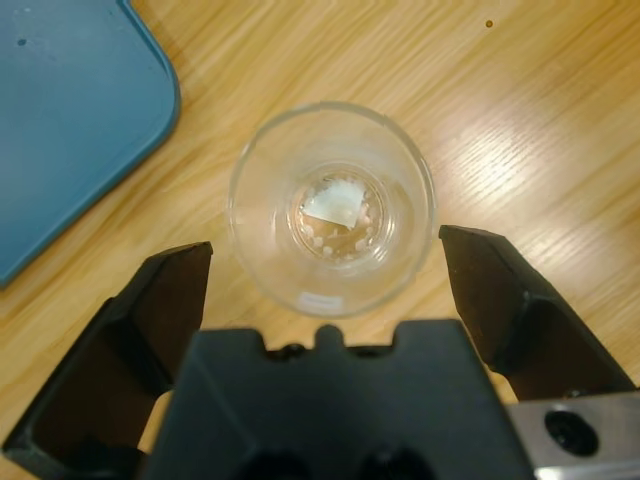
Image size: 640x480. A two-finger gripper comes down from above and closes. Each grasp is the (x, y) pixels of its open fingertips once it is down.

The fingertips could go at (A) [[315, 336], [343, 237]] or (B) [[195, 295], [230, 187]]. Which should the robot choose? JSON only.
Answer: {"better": "A", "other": "finger_hits_object"}

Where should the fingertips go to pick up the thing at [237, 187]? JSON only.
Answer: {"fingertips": [[287, 329], [325, 222]]}

